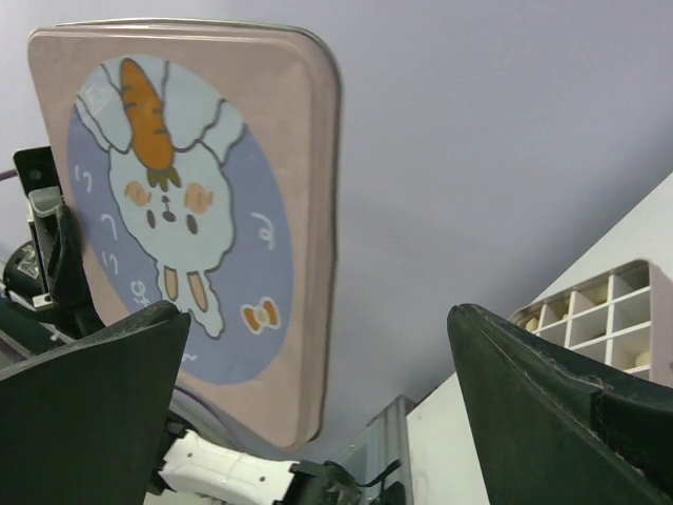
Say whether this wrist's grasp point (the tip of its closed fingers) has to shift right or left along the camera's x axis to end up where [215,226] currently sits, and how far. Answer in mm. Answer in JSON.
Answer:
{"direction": "left", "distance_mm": 45}

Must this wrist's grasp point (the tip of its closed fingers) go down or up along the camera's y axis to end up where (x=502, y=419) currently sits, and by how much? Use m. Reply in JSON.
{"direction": "down", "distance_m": 0.021}

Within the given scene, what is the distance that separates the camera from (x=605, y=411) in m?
0.069

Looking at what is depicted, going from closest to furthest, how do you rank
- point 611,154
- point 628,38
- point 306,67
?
point 306,67, point 628,38, point 611,154

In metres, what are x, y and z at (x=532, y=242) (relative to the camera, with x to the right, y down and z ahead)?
(0.301, -0.015, 0.706)

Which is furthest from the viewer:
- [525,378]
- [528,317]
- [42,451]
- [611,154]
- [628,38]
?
[611,154]

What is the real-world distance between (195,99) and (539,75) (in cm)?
59.8

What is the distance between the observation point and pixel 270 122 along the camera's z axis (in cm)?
15.3

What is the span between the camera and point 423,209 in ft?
2.303

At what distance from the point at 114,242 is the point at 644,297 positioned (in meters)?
0.448

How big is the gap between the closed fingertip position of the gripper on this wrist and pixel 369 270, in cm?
59.3

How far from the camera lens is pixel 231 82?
15.7 cm

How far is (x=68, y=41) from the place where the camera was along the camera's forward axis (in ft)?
0.688

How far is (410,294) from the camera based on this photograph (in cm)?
74.6

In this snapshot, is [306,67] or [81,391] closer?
[81,391]

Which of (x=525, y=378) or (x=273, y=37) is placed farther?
(x=273, y=37)

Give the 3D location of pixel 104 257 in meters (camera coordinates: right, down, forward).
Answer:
(-0.139, 0.003, 0.270)

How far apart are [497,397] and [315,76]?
0.337ft

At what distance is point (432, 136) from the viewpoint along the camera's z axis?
0.667m

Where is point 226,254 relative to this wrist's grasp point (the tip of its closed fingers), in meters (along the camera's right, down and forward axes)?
(-0.040, -0.017, 0.043)

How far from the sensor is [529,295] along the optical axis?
0.732 m

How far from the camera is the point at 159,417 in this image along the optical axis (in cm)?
12.4

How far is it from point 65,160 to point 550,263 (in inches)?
26.47

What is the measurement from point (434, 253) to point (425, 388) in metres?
0.249

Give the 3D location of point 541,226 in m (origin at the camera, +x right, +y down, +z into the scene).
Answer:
(0.310, -0.039, 0.697)

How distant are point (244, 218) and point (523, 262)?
631 mm

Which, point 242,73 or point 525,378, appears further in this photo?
point 242,73
